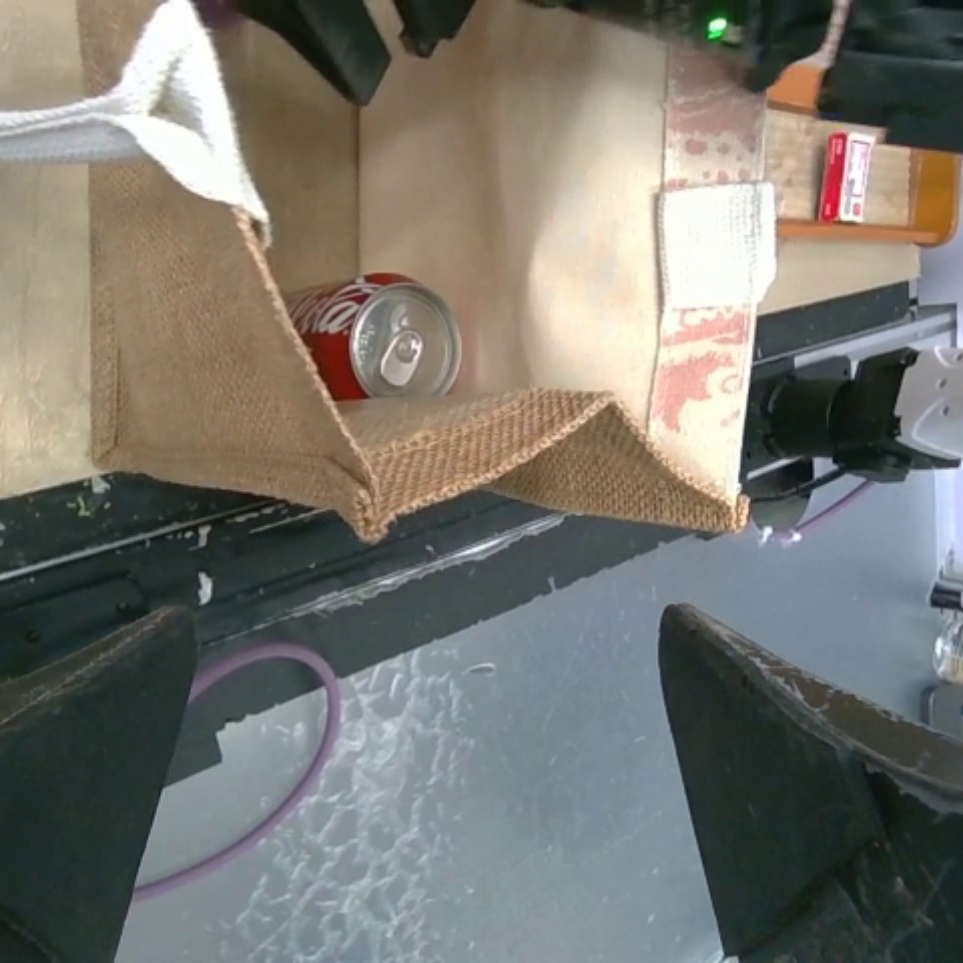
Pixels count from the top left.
Of the red cola can near (x=382, y=336) and the white handle near (x=171, y=75), the one with less distance to the fingertips is the white handle.
